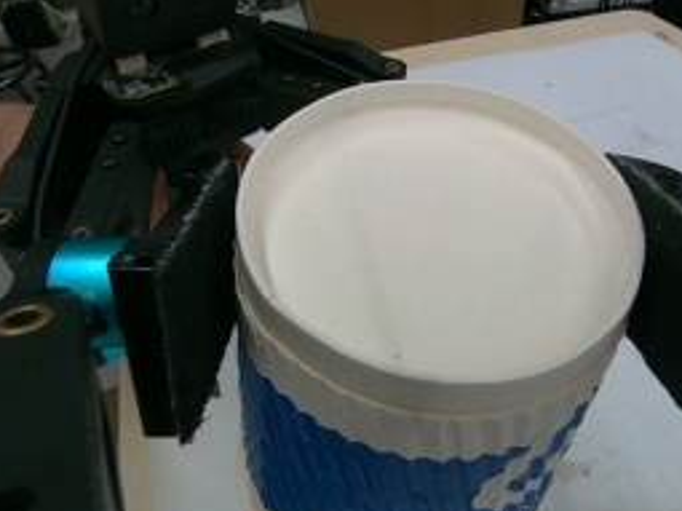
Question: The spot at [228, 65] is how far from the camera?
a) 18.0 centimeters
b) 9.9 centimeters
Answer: a

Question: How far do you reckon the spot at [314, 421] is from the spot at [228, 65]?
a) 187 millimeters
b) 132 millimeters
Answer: b

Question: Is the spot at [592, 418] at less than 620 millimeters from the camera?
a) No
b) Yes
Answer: b

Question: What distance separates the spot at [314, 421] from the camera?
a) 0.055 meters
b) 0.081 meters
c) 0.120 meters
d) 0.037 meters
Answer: b

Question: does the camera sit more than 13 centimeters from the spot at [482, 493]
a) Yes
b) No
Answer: b

